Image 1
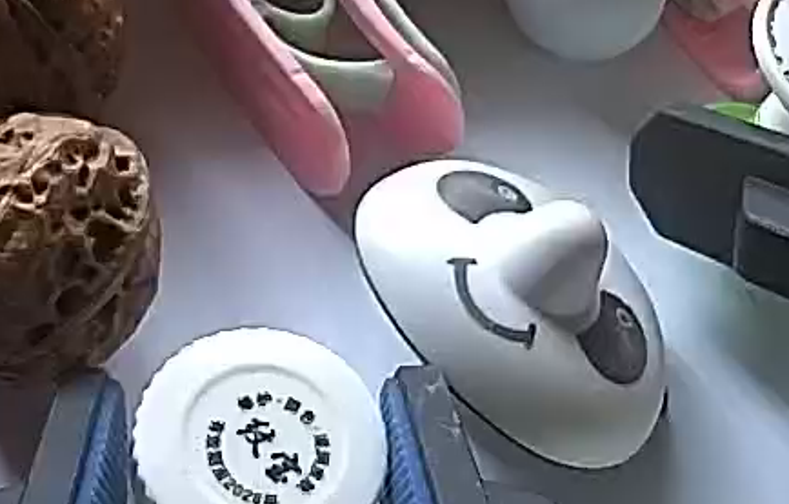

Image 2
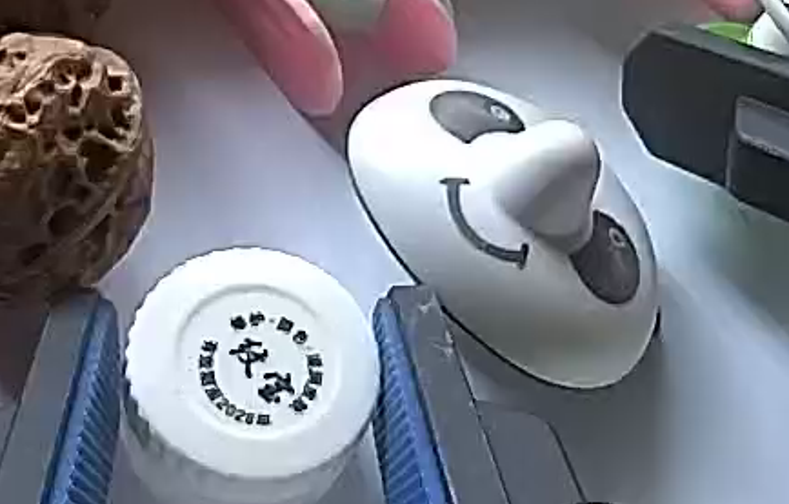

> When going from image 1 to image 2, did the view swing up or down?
down
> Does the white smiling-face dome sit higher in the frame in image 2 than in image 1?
yes
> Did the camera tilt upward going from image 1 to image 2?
no
